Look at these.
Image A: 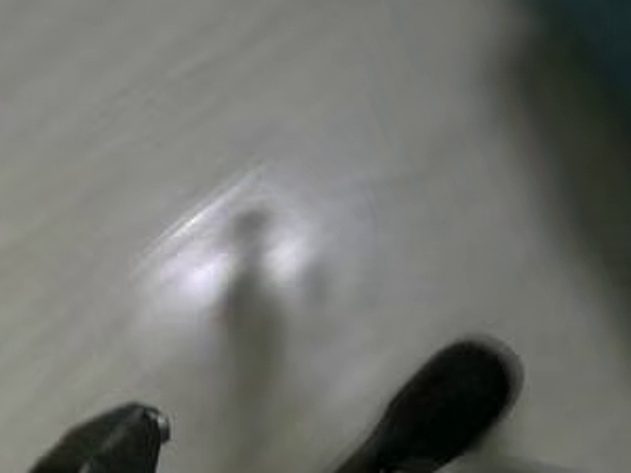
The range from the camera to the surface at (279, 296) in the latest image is 0.630m.
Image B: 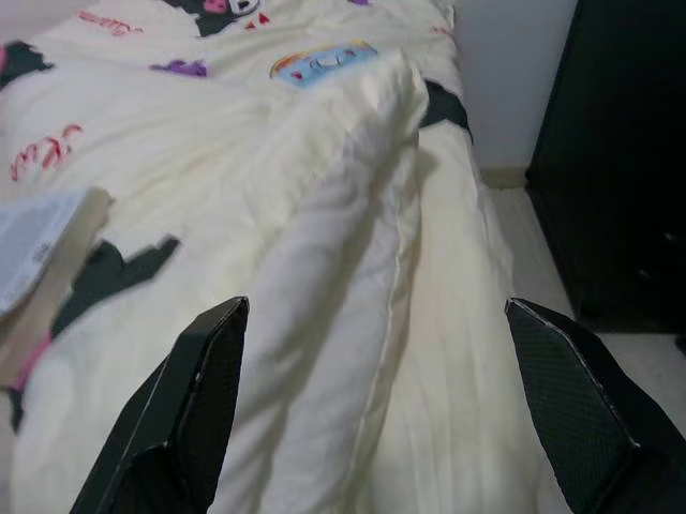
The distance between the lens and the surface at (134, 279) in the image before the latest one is 0.633m.
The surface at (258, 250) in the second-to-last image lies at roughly 0.636m from the camera.
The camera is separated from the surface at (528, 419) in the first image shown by 0.569m.
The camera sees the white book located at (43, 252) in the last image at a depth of 0.297m.
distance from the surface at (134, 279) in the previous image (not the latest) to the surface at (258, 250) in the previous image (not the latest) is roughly 0.093m
